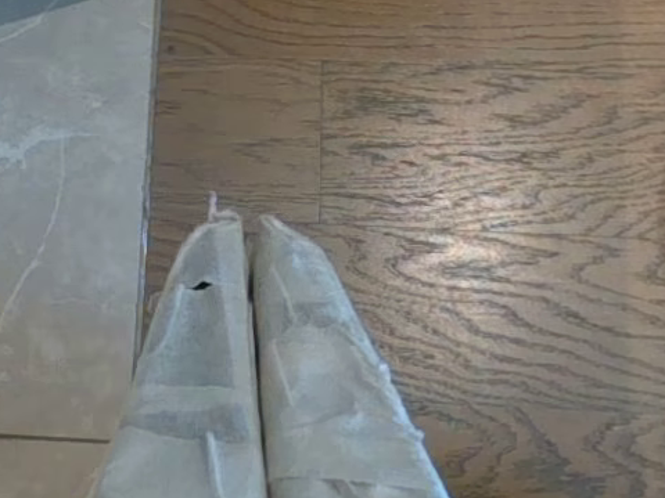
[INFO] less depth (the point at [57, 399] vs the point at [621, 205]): the point at [57, 399]
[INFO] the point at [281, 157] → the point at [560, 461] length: 11.9 inches
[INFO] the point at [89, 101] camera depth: 26.7 inches
